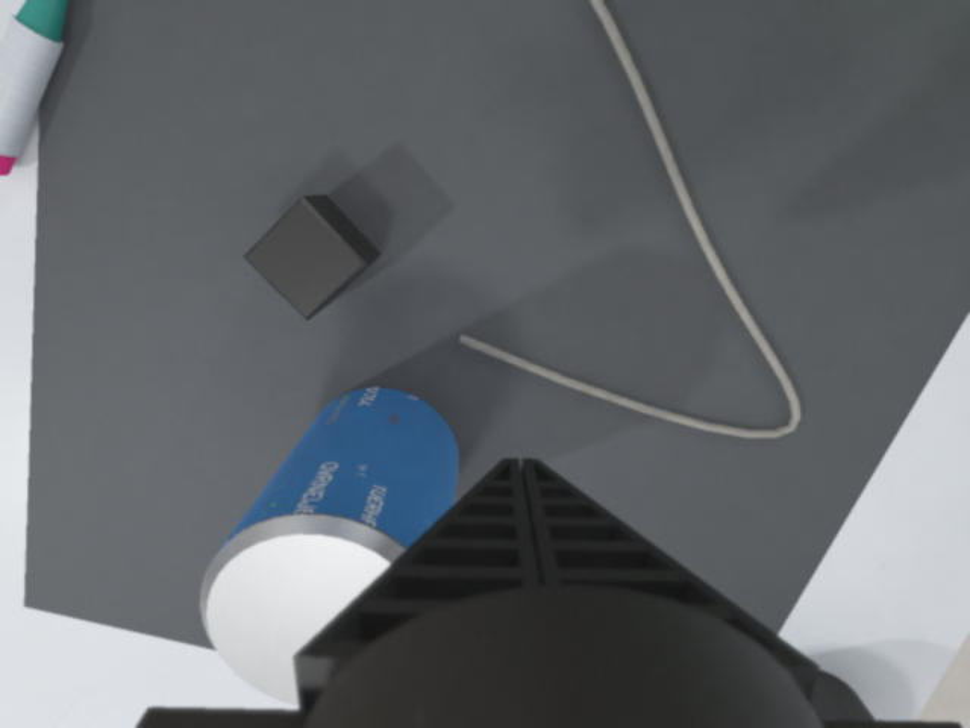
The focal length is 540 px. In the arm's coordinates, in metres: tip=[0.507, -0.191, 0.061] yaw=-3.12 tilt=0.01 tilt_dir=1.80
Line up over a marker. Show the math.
Marker: pixel (26, 70)
Spot straight below the gripper: (508, 358)
Gap right in the image ≈ -0.184 m
Gap up in the image ≈ 0.112 m
Image right, in the arm's axes = (cos(yaw), sin(yaw)) = (cos(-3.12), sin(-3.12)) = (-1.000, -0.022)
Image up, in the arm's axes = (-sin(yaw), cos(yaw)) = (0.022, -1.000)
Move = gap right × image right + gap up × image up = -0.184 × (-1.000, -0.022) + 0.112 × (0.022, -1.000) = (0.186, -0.108) m
New position = tip + move = (0.507, -0.191) + (0.186, -0.108) = (0.693, -0.299) m
Distance to move = √(0.186² + (-0.108)²) = 0.215 m
Already lined up (within 0.02 m)? 0.215 ≥ 0.02, so no
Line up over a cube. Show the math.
Cube: pixel (312, 254)
Spot straight below the gripper: (508, 358)
Gap right in the image ≈ -0.076 m
Gap up in the image ≈ 0.049 m
Image right, in the arm's axes = (cos(yaw), sin(yaw)) = (cos(-3.12), sin(-3.12)) = (-1.000, -0.022)
Image up, in the arm's axes = (-sin(yaw), cos(yaw)) = (0.022, -1.000)
Move = gap right × image right + gap up × image up = -0.076 × (-1.000, -0.022) + 0.049 × (0.022, -1.000) = (0.077, -0.047) m
New position = tip + move = (0.507, -0.191) + (0.077, -0.047) = (0.584, -0.238) m
Distance to move = √(0.077² + (-0.047)²) = 0.090 m
Already lined up (within 0.02 m)? 0.090 ≥ 0.02, so no
